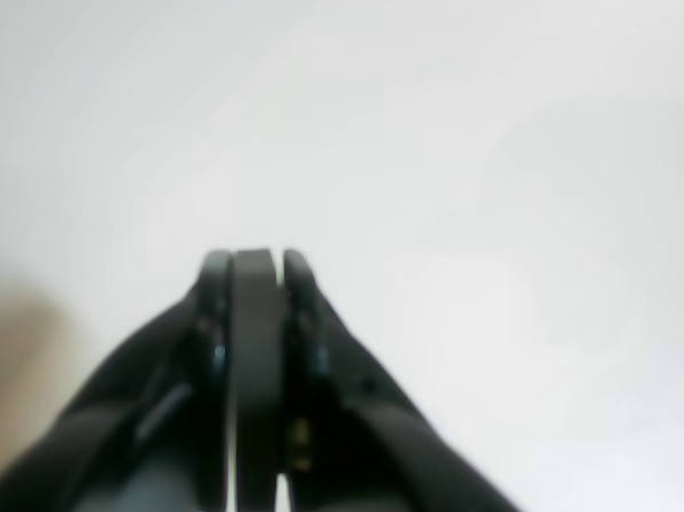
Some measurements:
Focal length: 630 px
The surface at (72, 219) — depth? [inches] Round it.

8 inches.

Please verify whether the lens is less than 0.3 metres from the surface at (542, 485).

Yes.

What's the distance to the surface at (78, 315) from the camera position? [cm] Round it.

19 centimetres.

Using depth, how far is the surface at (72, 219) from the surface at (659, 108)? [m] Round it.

0.21 metres.

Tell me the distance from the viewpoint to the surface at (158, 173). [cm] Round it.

21 centimetres.

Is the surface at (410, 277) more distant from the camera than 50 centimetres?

No.

